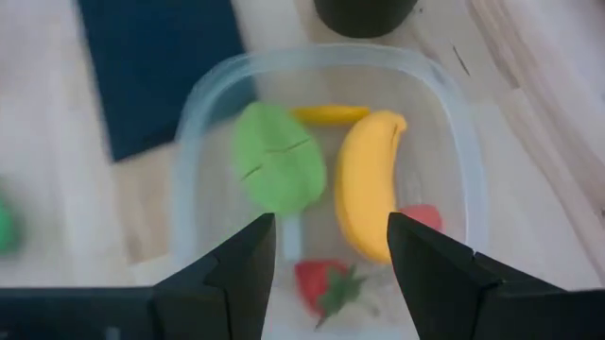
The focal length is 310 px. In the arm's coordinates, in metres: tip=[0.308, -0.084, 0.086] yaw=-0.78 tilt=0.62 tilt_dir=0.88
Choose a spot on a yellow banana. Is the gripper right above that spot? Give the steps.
Yellow banana: at (369, 184)
Going straight down, the gripper lands at: (329, 237)
Offset right in the picture ≈ 0.023 m
Offset up in the picture ≈ 0.029 m
Picture right, in the arm's axes = (cos(yaw), sin(yaw)) = (cos(-0.78), sin(-0.78)) = (0.711, -0.703)
Picture up, in the arm's axes = (-sin(yaw), cos(yaw)) = (0.703, 0.711)
Move = offset right × picture right + offset up × picture up = 0.023 × (0.711, -0.703) + 0.029 × (0.703, 0.711) = (0.037, 0.004) m
Target = tip + move = (0.308, -0.084) + (0.037, 0.004) = (0.345, -0.080) m
Length of the move = √(0.037² + 0.004²) = 0.037 m
Lined up (within 0.02 m)? 0.037 ≥ 0.02, so no
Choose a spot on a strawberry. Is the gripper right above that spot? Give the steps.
Strawberry: at (326, 284)
Going straight down, the gripper lands at: (329, 237)
Offset right in the picture ≈ -0.002 m
Offset up in the picture ≈ -0.028 m
Picture right, in the arm's axes = (cos(yaw), sin(yaw)) = (cos(-0.78), sin(-0.78)) = (0.711, -0.703)
Picture up, in the arm's axes = (-sin(yaw), cos(yaw)) = (0.703, 0.711)
Move = offset right × picture right + offset up × picture up = -0.002 × (0.711, -0.703) + (-0.028) × (0.703, 0.711) = (-0.021, -0.019) m
Target = tip + move = (0.308, -0.084) + (-0.021, -0.019) = (0.287, -0.103) m
Length of the move = √((-0.021)² + (-0.019)²) = 0.028 m
Lined up (within 0.02 m)? 0.028 ≥ 0.02, so no
